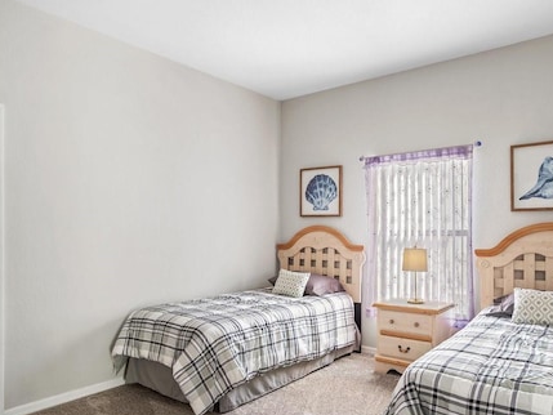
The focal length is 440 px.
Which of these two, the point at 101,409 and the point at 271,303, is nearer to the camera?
the point at 101,409

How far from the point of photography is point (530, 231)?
327 cm

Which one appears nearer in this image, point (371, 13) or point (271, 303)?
point (371, 13)

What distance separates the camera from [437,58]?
12.5 ft

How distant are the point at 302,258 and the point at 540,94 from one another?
2673 millimetres

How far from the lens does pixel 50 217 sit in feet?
10.4

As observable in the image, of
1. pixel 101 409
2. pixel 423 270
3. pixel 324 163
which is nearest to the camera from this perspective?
pixel 101 409

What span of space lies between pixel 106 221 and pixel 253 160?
5.89ft

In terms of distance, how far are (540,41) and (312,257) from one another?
2.79 m

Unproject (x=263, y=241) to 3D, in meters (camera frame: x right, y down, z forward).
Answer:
(-0.14, 0.38, 4.85)

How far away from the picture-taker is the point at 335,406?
293 centimetres

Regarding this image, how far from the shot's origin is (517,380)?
170cm

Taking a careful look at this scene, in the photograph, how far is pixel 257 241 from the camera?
477 cm

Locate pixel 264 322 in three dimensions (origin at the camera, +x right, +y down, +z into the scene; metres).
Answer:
(-0.08, 0.86, 3.23)

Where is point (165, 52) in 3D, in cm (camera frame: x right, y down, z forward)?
(-92, -130, 384)

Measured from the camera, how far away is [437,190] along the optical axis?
12.6 ft

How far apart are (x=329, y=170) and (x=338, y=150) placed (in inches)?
9.1

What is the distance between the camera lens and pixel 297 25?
3.28 meters

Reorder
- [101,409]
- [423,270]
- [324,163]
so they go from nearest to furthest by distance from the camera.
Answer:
[101,409], [423,270], [324,163]

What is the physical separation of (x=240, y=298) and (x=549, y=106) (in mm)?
2976

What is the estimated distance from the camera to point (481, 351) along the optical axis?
2.13 metres

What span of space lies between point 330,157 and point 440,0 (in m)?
2.01
